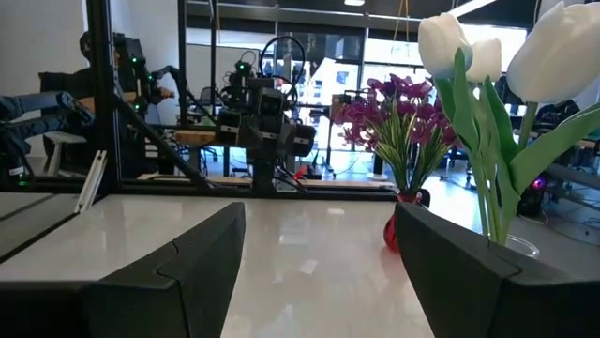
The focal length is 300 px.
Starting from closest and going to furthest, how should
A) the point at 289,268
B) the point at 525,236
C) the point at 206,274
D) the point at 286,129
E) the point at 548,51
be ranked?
the point at 206,274 < the point at 548,51 < the point at 289,268 < the point at 286,129 < the point at 525,236

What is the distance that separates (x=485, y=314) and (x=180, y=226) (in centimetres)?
57.4

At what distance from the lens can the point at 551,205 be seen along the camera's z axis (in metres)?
3.17

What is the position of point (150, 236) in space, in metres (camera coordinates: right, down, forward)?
(-0.256, 0.121, 0.526)

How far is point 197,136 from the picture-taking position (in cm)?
168.5

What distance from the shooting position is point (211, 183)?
0.75 meters

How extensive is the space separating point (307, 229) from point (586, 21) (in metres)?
0.51

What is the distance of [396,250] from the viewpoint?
52.4 cm

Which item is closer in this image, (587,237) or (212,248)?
(212,248)

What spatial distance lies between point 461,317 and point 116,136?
772 mm

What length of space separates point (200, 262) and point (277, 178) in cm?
70.8

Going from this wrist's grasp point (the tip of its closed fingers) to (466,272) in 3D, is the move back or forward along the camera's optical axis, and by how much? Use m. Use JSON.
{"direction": "back", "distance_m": 0.039}

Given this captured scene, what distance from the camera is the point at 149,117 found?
5.976ft

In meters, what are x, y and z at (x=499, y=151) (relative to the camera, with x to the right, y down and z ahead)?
(0.141, -0.010, 0.210)

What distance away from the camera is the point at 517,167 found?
0.662ft

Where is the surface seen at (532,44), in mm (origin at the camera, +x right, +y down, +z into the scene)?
(118, -61, 151)

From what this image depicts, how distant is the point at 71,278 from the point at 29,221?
0.25 metres

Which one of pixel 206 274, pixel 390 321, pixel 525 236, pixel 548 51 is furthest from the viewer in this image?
pixel 525 236

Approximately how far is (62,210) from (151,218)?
19.0 cm

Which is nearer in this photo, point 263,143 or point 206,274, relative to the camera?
point 206,274

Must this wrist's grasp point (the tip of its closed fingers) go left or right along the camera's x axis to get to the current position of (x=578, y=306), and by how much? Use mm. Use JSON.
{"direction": "right", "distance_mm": 32}

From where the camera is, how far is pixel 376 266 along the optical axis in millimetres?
478

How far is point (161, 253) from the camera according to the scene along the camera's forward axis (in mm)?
68

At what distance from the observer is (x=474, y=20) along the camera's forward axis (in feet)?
13.84

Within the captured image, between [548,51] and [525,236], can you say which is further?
[525,236]

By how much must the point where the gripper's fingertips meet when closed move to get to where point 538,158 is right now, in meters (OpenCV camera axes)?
(0.141, -0.024, 0.079)

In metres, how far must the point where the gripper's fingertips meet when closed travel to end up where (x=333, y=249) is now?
0.43
